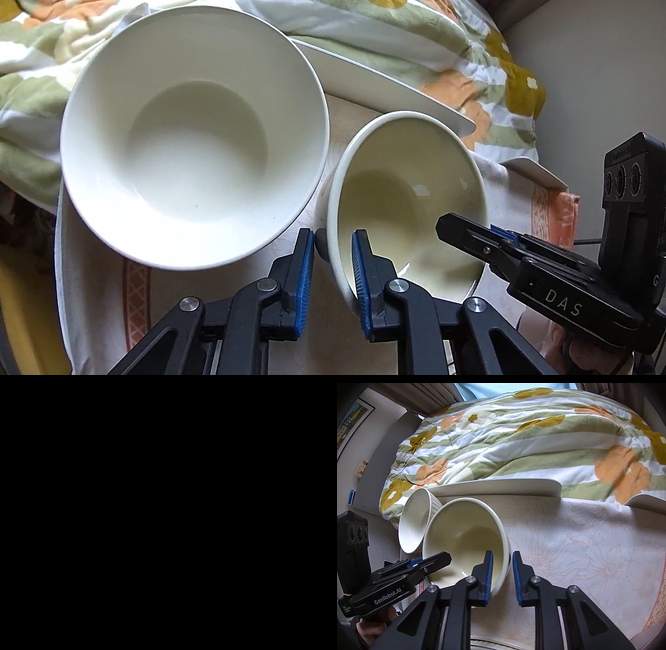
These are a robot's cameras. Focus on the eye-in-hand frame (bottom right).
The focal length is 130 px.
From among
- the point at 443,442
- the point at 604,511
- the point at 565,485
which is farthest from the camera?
the point at 443,442

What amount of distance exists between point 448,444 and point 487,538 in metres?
0.708

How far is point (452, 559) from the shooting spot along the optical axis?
14.6cm

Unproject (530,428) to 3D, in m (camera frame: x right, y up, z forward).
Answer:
(0.091, 0.303, 0.312)

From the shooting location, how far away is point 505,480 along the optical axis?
0.138 meters

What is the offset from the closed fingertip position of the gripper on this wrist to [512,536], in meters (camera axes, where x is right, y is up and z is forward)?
(0.012, 0.020, 0.020)

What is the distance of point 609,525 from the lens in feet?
0.346

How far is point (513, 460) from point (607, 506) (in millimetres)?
334

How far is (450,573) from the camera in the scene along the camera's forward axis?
0.137 meters

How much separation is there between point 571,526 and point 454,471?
492 millimetres

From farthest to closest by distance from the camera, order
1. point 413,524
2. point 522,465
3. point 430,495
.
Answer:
point 522,465 > point 413,524 > point 430,495

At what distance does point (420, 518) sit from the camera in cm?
21.9

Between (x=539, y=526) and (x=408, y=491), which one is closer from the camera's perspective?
(x=539, y=526)

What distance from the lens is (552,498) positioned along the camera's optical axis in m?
0.136

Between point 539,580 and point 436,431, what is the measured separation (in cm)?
101.5

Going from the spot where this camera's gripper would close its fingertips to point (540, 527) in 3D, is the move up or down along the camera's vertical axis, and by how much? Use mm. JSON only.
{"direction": "up", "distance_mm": 31}

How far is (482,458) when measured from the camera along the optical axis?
0.393 meters

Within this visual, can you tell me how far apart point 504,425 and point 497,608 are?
62.1cm

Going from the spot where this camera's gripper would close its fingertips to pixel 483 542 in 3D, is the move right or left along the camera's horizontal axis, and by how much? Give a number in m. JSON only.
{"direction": "left", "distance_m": 0.023}

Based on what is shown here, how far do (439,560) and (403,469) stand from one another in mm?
880

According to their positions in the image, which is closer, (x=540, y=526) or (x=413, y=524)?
(x=540, y=526)

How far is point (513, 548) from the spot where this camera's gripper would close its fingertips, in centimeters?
2.1

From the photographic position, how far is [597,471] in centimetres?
27.2

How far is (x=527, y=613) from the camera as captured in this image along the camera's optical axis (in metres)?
0.120

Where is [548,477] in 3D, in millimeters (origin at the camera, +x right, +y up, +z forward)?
(132, 130, 327)

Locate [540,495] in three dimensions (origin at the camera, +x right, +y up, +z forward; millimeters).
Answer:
(45, 33, 143)

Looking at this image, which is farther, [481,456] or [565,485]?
[481,456]
